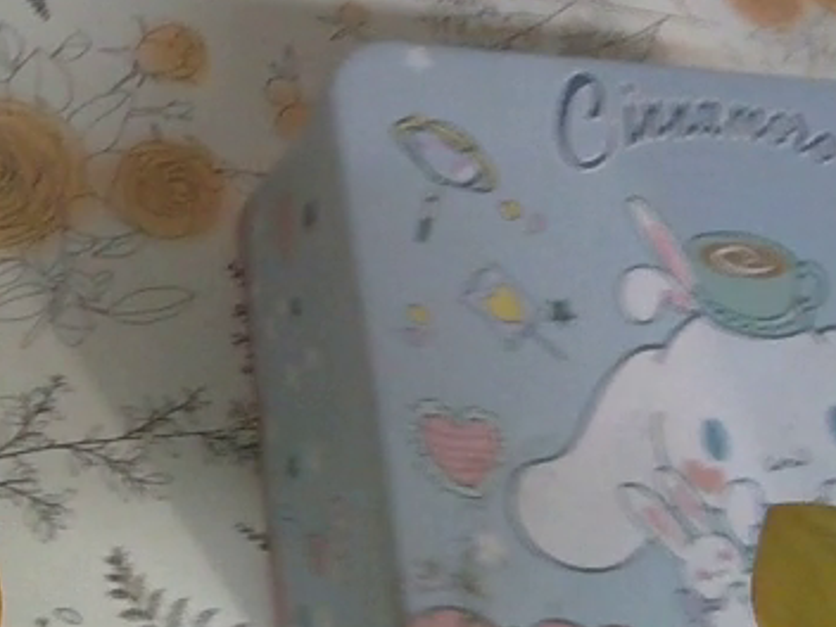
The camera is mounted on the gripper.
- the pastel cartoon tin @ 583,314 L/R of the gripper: Right.
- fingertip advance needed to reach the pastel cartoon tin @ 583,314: 83mm.
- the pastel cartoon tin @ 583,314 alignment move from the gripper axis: Right: 41mm, then down: 22mm.
